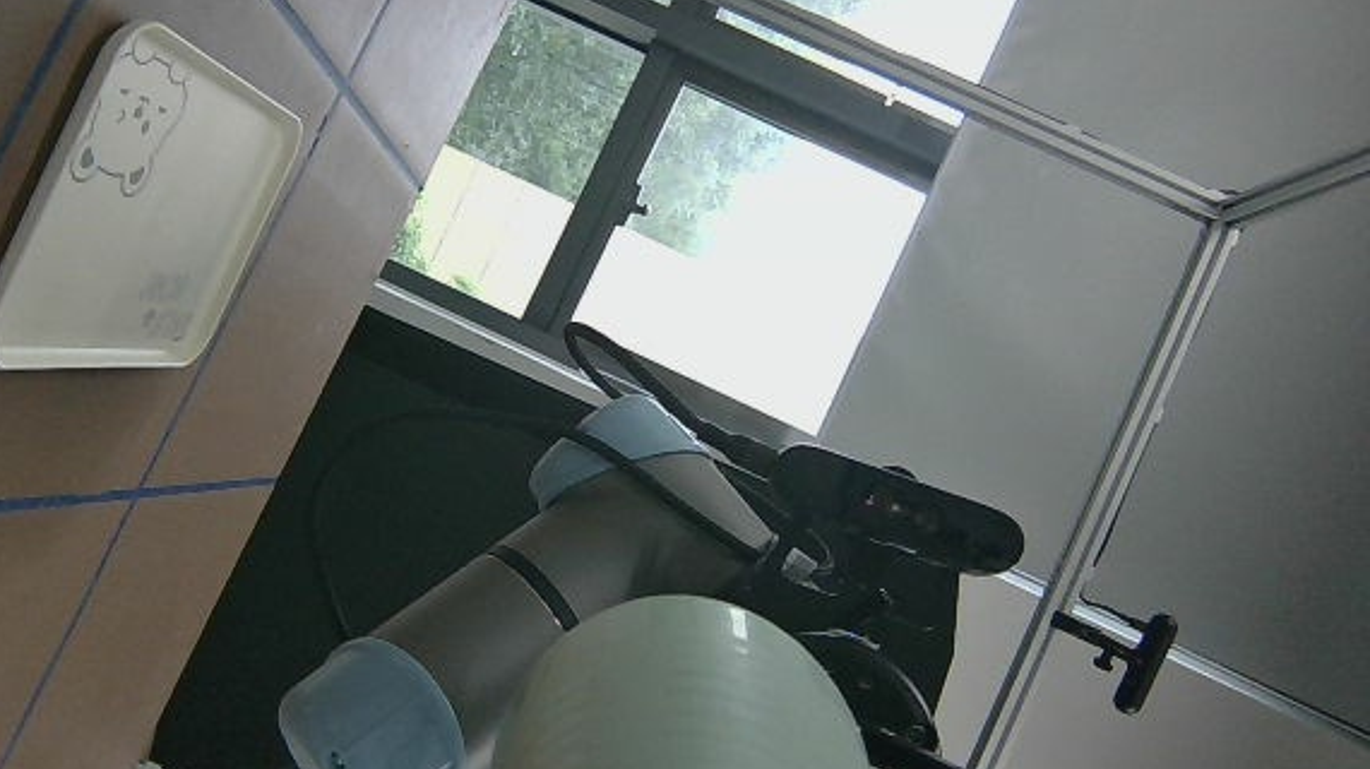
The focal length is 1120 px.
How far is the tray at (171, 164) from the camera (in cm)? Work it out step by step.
Physical span ~ 22.6 cm
Edges: (72, 367), (220, 65)
Apparent span = sqrt((220 - 72)**2 + (367 - 65)**2) = 336 px
Distance from the camera = focal length * physical span / apparent span = 1120 * 22.6 / 336 = 75.3 cm
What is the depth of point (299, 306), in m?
1.153
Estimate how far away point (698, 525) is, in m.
0.475
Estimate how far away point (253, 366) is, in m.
1.099
